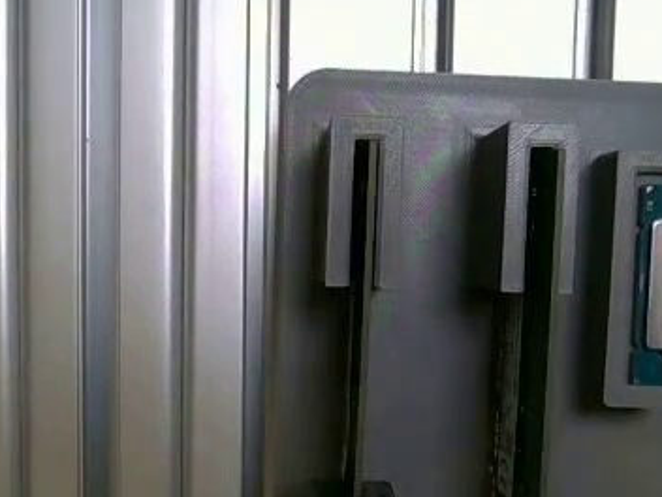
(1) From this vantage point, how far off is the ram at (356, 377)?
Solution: approx. 166 millimetres
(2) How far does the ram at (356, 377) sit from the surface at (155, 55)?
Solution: approx. 91 millimetres
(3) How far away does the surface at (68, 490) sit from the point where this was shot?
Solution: approx. 176 millimetres
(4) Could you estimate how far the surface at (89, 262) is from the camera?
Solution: approx. 179 millimetres
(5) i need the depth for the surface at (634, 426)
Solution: approx. 178 millimetres
